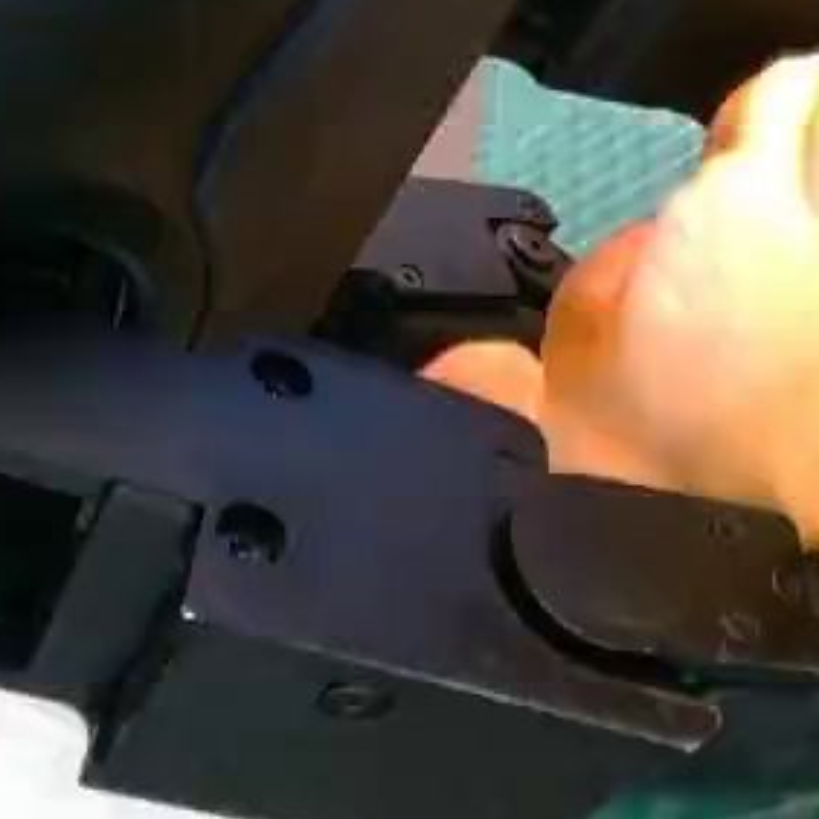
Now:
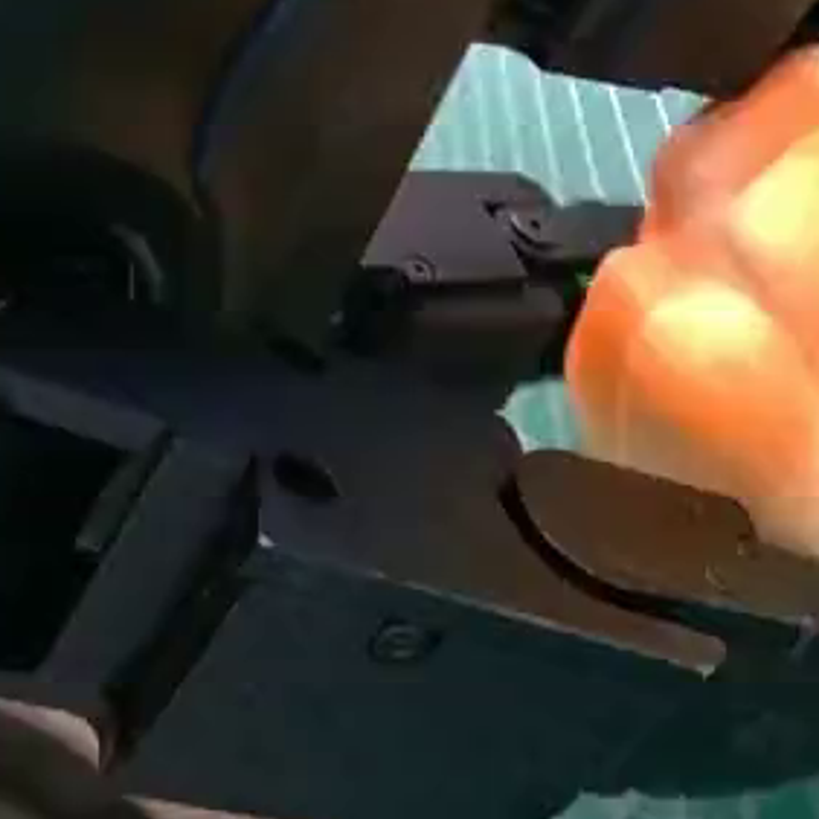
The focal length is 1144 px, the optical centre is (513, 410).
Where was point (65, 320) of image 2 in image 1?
on the gripper
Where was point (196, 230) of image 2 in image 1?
on the gripper
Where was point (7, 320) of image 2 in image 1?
on the gripper
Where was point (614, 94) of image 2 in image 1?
out of view
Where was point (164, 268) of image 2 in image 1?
on the gripper
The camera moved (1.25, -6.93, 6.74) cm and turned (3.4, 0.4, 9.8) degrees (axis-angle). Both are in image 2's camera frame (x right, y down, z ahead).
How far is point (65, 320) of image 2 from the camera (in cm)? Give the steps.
Match in image 1: it moves with the camera, so can't triangulate
Depth by eye ≈ 6.2 cm
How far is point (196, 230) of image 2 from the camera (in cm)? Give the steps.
Match in image 1: it moves with the camera, so can't triangulate
Depth by eye ≈ 6.8 cm
